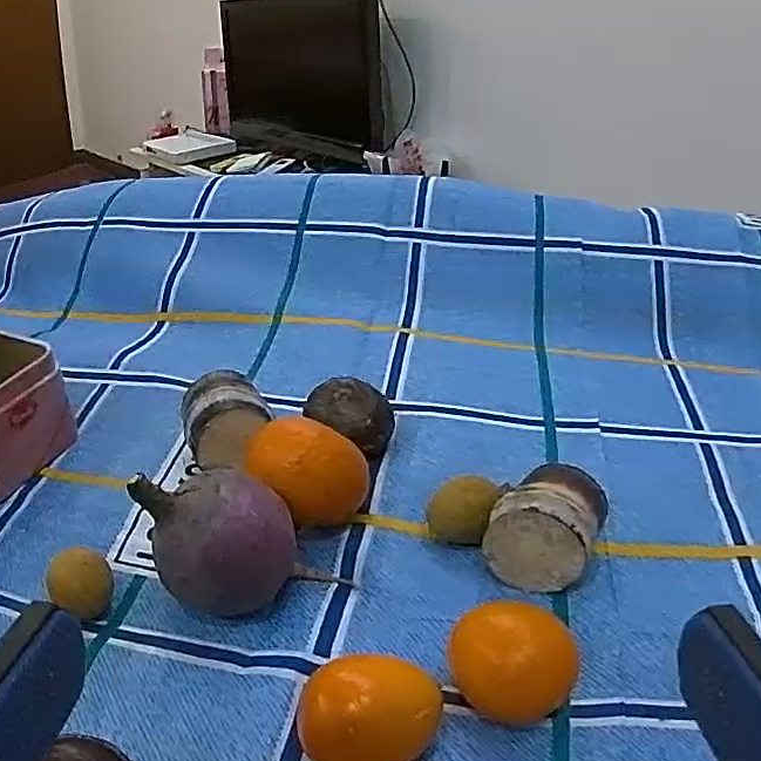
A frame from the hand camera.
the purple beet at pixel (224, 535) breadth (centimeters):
4.7
